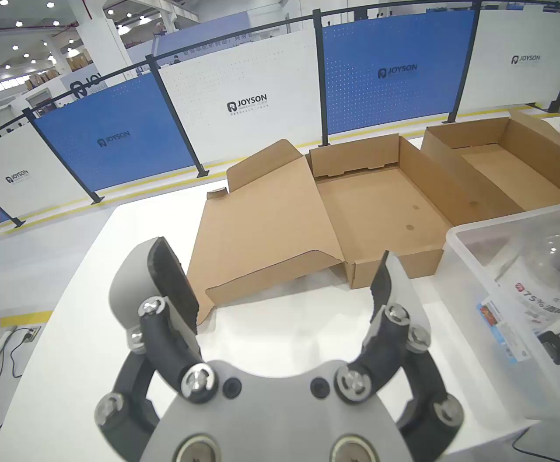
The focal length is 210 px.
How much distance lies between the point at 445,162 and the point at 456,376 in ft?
1.315

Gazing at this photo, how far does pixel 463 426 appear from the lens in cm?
18.3

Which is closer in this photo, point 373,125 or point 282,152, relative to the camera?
point 282,152

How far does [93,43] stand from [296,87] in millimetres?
2682

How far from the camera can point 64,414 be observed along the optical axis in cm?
25.6

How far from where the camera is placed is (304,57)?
1.816 meters

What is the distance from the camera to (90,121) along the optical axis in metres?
2.040

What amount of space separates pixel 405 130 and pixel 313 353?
270.9 centimetres

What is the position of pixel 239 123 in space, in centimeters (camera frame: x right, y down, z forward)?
(-38.5, -123.3, 218.6)

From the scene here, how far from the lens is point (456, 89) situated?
199.8cm

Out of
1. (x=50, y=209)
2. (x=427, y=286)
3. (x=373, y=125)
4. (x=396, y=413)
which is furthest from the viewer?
(x=50, y=209)

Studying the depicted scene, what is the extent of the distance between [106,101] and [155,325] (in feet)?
9.248

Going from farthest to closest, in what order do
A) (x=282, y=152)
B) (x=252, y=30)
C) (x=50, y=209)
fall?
(x=50, y=209) → (x=252, y=30) → (x=282, y=152)

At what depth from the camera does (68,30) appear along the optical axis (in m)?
2.360

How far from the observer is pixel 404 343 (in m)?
0.073

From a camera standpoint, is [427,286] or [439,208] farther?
[439,208]

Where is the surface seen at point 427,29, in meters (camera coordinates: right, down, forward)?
(1.337, -1.847, 1.639)

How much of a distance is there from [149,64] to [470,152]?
2479mm

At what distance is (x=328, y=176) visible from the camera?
497 millimetres

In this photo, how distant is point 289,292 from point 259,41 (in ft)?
7.465

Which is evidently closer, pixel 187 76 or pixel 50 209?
pixel 187 76

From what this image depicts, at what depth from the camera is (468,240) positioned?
0.752ft

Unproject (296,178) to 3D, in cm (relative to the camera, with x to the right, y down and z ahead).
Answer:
(4.3, -12.5, 42.9)
